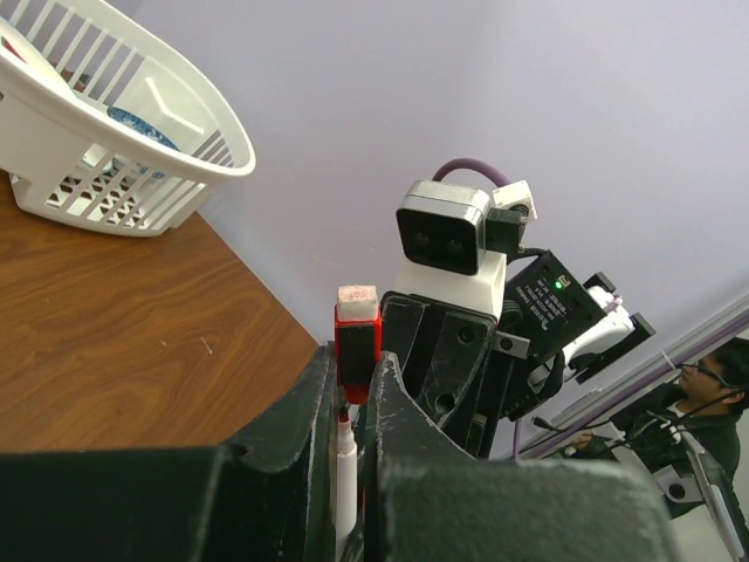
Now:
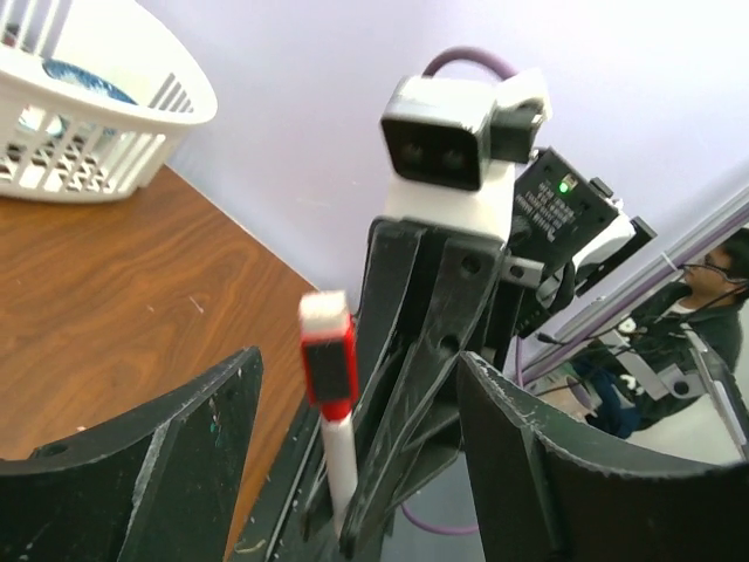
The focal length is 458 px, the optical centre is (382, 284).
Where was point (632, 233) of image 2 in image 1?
[631, 328]
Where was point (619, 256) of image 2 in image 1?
[619, 349]
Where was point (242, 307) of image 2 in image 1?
[249, 354]
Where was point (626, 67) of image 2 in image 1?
[634, 174]
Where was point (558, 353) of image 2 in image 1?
[554, 439]
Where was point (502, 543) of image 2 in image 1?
on the gripper
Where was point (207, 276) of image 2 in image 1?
[220, 320]
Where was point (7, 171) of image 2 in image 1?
[56, 199]
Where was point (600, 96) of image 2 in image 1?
[609, 197]
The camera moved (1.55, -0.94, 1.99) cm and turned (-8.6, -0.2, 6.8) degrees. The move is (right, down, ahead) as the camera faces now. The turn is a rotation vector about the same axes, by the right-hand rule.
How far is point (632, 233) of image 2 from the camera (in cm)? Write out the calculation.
In image 1: (631, 328)
Lens distortion: small
With the camera's turn undone = (631, 328) rotated by (8.6, 0.2, -6.8) degrees = (633, 229)
Shift in y = 229 - 233 = -4 px, too small to triangulate
Depth by eye ≈ 47.6 cm
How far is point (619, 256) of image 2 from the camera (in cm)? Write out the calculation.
In image 1: (619, 349)
Lens distortion: small
With the camera's turn undone = (619, 349) rotated by (8.6, 0.2, -6.8) degrees = (622, 252)
Shift in y = 252 - 256 = -4 px, too small to triangulate
Depth by eye ≈ 51.0 cm
